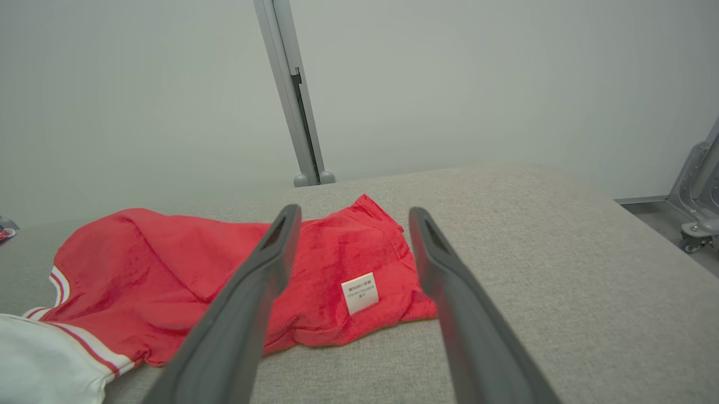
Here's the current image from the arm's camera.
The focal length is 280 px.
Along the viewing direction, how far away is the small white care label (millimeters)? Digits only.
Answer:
207
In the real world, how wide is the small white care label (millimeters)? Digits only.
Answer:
25
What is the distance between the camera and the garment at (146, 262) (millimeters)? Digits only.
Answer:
282
